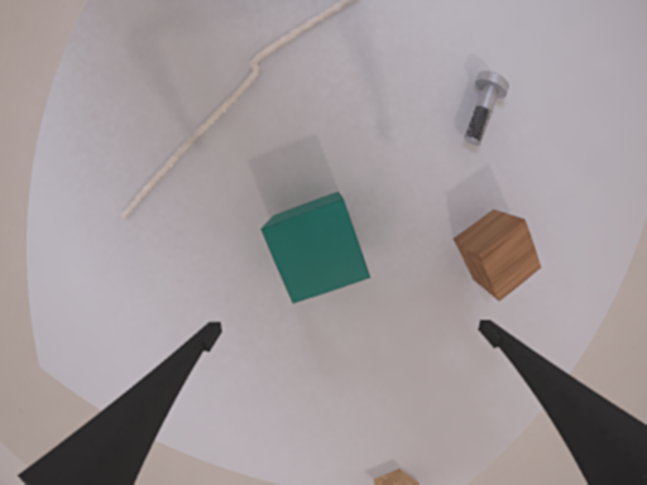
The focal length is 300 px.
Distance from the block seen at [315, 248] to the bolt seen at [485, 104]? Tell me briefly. Looks like 13.8 centimetres.
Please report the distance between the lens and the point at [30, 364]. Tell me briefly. Roughly 103.7 centimetres.
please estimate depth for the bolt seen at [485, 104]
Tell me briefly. Around 15.1 centimetres.
